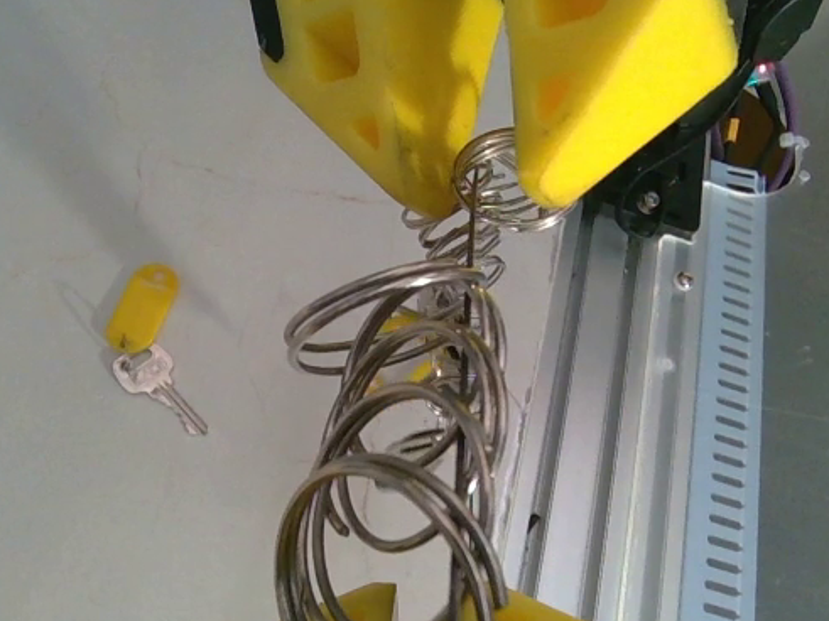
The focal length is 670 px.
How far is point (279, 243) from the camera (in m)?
0.340
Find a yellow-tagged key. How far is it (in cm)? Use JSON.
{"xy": [149, 292], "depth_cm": 31.3}
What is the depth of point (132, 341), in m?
0.302
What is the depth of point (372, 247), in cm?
35.0
